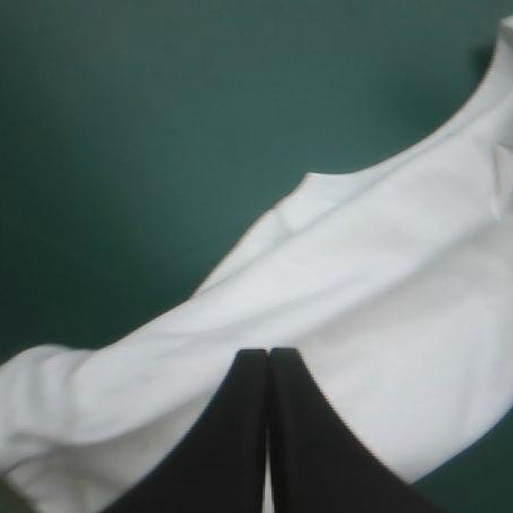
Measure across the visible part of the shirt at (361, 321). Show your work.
Real size ≈ 14.8 cm
Endpoints: (279, 202), (452, 455)
Size in pixels = √((452 - 279)² + (455 - 202)²) = 306 px
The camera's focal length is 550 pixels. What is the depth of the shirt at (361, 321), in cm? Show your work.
Depth = focal length × real size / size in pixels = 550 × 14.8 / 306 = 26.6 cm
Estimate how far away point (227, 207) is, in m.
0.277
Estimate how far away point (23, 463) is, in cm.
24.9
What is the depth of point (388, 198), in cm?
26.7
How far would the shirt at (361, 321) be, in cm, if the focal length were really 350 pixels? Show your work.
Depth = focal length × real size / size in pixels = 350 × 14.8 / 306 = 16.9 cm
